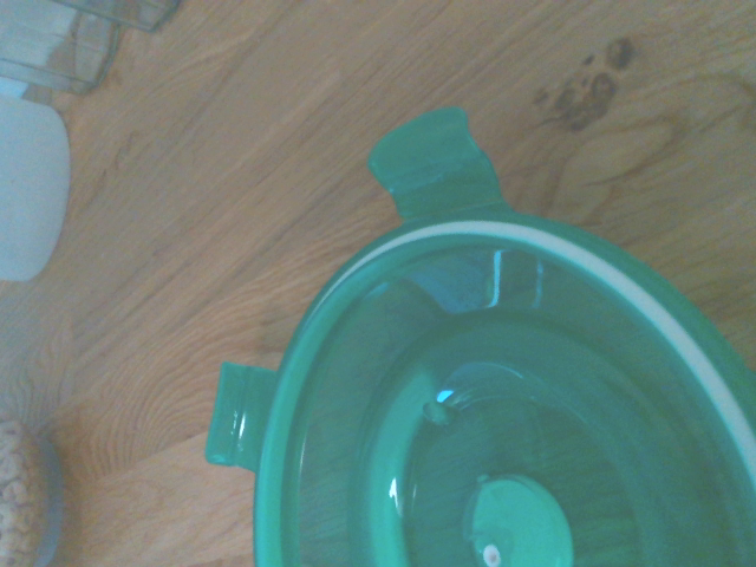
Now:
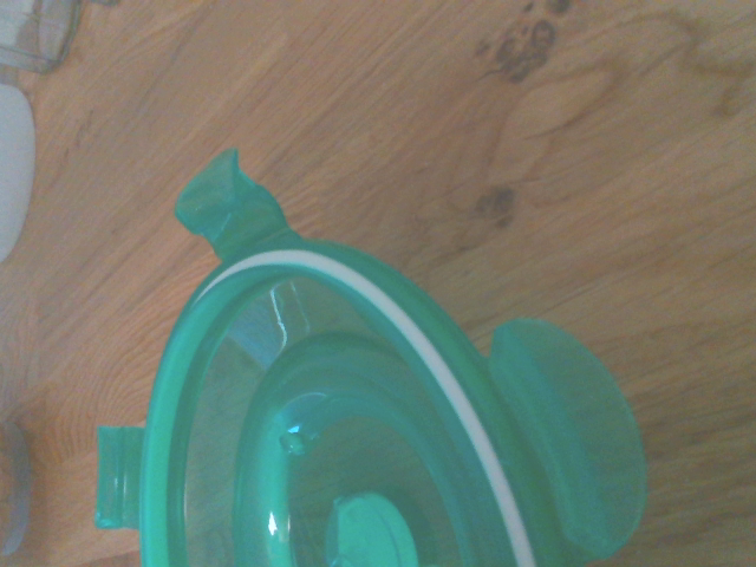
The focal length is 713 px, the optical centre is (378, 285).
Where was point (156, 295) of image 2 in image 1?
[200, 318]
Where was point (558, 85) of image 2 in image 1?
[618, 136]
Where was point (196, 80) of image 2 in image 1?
[243, 111]
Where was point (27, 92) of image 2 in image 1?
[62, 112]
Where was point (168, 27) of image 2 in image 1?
[213, 58]
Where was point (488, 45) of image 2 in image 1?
[547, 94]
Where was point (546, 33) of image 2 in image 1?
[606, 86]
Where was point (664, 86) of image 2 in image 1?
[725, 143]
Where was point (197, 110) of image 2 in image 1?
[244, 140]
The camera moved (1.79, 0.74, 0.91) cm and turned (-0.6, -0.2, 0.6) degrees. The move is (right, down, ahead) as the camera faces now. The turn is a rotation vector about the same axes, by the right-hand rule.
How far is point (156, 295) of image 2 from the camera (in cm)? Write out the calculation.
Same point in image 1: (200, 318)
Lens distortion: small
With the camera's turn undone = (200, 318) rotated by (0.6, 0.2, -0.6) degrees = (203, 312)
Parallax in x = 203 - 156 = 47 px
Pixels from centre = 203 - 378 = -175 px
Depth = (focal length * move right - pixels from centre * move ahead) / parallax = (713 * 1.79 - (-175) * 0.91) / 47 = (1276.27 - (-159.25)) / 47 = 1435.52 / 47 = 30.5 cm
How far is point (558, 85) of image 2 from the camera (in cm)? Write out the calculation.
Same point in image 1: (618, 136)
Lens distortion: small
With the camera's turn undone = (618, 136) rotated by (0.6, 0.2, -0.6) degrees = (620, 125)
Parallax in x = 620 - 558 = 62 px
Pixels from centre = 620 - 378 = 242 px
Depth = (focal length * move right - pixels from centre * move ahead) / parallax = (713 * 1.79 - 242 * 0.91) / 62 = (1276.27 - 220.22) / 62 = 1056.05 / 62 = 17.0 cm
